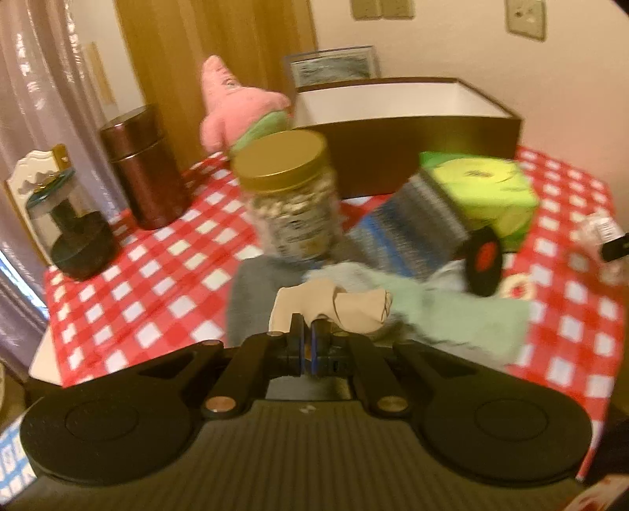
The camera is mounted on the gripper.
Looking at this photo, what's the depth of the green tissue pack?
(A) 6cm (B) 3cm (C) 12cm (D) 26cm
(D)

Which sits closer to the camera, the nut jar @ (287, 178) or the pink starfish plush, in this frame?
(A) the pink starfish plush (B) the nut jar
(B)

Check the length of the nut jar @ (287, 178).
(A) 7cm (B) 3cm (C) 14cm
(C)

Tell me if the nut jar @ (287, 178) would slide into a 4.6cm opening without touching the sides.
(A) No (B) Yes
(A)

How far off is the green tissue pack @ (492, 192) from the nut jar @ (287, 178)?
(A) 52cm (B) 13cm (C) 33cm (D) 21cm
(D)

